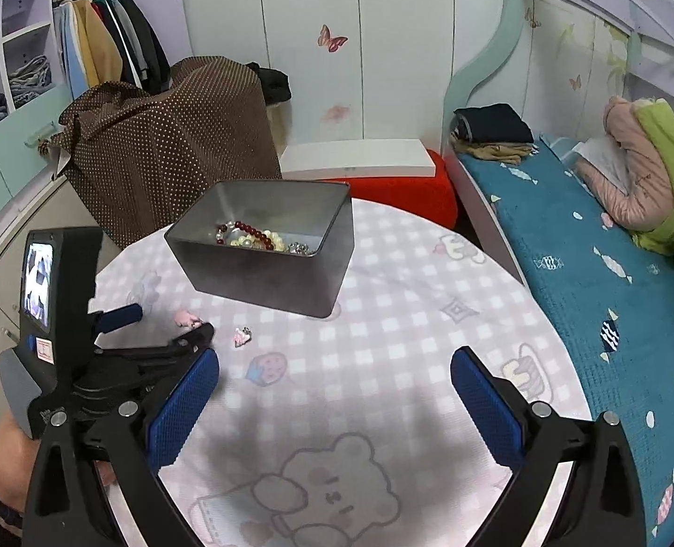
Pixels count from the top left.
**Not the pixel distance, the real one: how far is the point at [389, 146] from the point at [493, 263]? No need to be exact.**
Roughly 105 centimetres.

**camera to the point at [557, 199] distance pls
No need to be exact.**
The depth is 77 centimetres.

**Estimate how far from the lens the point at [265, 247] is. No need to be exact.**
I'd say 28 centimetres.

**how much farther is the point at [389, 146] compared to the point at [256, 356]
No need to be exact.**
95 centimetres, approximately.

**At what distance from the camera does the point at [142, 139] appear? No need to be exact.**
Its depth is about 50 centimetres.

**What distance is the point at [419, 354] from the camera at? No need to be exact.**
Looks like 20 centimetres.

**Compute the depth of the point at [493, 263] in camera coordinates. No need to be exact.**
Depth: 25 centimetres.

